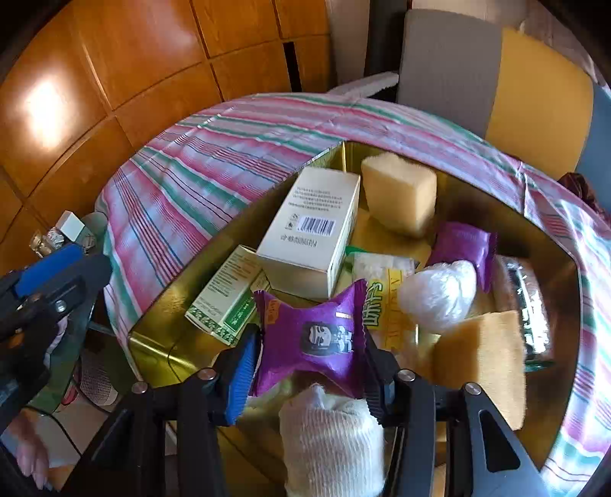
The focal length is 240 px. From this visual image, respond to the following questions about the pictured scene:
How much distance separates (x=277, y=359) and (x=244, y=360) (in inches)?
0.55

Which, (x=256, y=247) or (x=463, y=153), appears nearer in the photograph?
(x=256, y=247)

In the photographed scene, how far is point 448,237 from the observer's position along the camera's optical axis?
16.1 centimetres

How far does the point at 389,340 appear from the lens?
12.9 centimetres

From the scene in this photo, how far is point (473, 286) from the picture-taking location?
0.393 feet

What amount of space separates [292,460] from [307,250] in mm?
122

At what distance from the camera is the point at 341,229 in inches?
5.88

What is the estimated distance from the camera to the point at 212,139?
15.80 inches

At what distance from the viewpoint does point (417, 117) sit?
12.69 inches

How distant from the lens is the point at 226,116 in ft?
1.559

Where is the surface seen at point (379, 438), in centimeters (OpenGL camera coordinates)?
(3.6, -8.2, -8.7)

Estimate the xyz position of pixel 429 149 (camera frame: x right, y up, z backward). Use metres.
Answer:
(0.185, 0.173, -0.277)

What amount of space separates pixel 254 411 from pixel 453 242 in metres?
0.194

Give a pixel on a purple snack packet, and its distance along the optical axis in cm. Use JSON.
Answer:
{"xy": [312, 337], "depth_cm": 9.3}

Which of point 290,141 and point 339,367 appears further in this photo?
point 290,141

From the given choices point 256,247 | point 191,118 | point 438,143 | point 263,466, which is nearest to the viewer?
point 263,466

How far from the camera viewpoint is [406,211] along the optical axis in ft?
0.560

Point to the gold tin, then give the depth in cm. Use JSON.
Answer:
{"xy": [160, 345], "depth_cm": 15.6}

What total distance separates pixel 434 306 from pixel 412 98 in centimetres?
92.9
